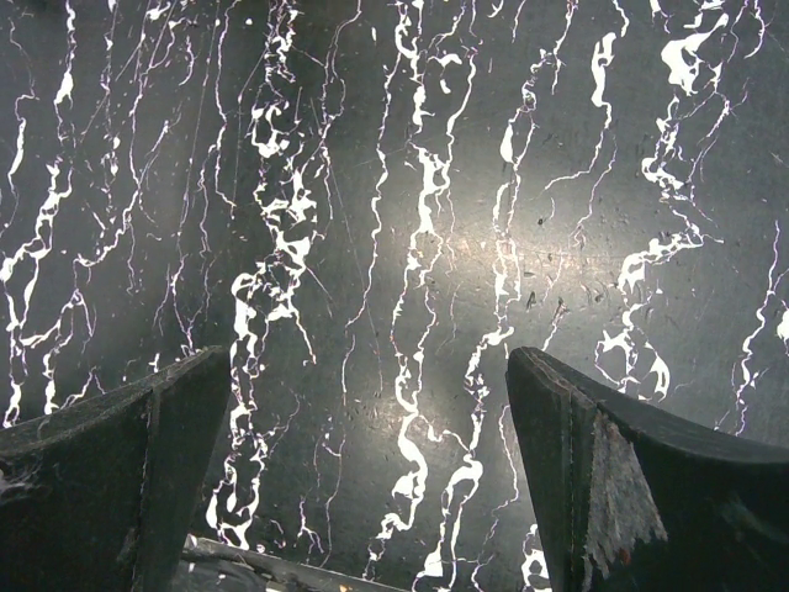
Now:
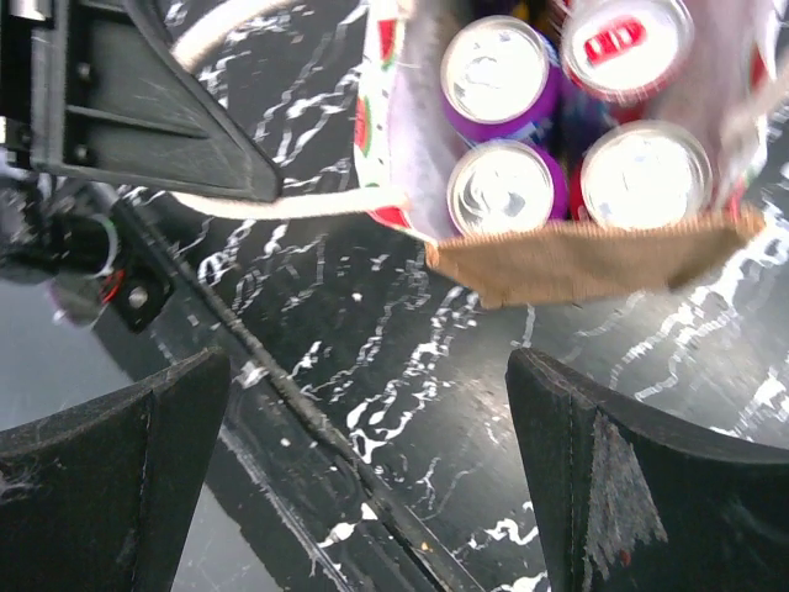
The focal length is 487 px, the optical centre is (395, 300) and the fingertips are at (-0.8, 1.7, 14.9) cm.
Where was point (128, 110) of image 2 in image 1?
out of view
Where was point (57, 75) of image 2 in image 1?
out of view
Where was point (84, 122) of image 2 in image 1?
out of view
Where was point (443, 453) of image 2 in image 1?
[302, 495]
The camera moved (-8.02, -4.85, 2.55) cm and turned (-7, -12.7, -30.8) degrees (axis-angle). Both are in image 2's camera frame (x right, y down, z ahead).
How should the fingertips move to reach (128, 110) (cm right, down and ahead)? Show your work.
Same point in image 1: out of view, so can't triangulate
Depth ≈ 18.7 cm
Right of the camera ≈ -10.4 cm
Down from the camera ≈ -7.4 cm
Offset = (right, down, depth) − fingertips = (-10.4, -7.4, 18.7) − (-0.8, 1.7, 14.9) = (-9.6, -9.1, 3.8) cm
Between the fingers? no
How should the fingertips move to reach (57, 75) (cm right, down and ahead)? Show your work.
Same point in image 1: out of view, so can't triangulate
Depth ≈ 17.0 cm
Right of the camera ≈ -12.0 cm
Down from the camera ≈ -8.0 cm
Offset = (right, down, depth) − fingertips = (-12.0, -8.0, 17.0) − (-0.8, 1.7, 14.9) = (-11.2, -9.7, 2.1) cm
Between the fingers? no
